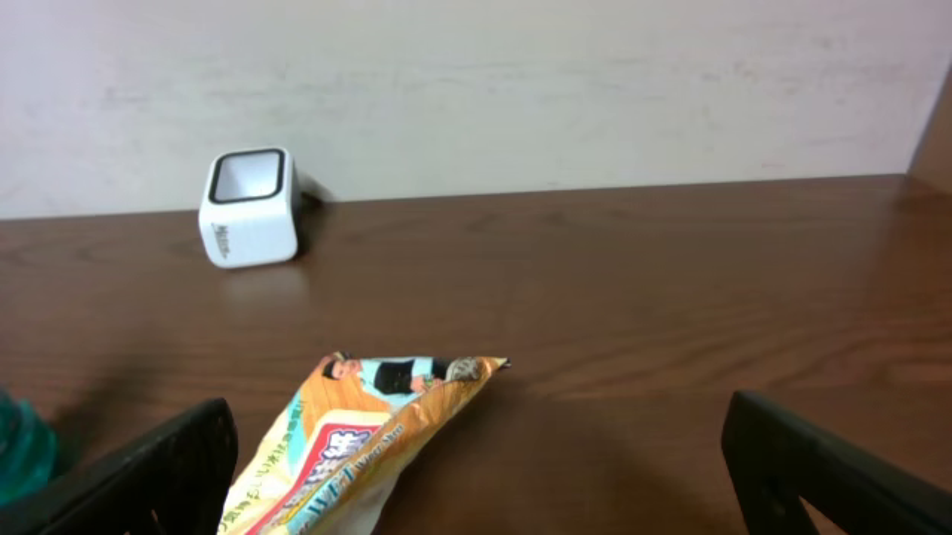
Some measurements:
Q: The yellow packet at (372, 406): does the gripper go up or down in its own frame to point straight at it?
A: Down
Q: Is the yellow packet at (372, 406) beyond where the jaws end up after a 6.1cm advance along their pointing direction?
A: Yes
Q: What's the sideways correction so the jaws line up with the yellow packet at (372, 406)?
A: 2.1in left
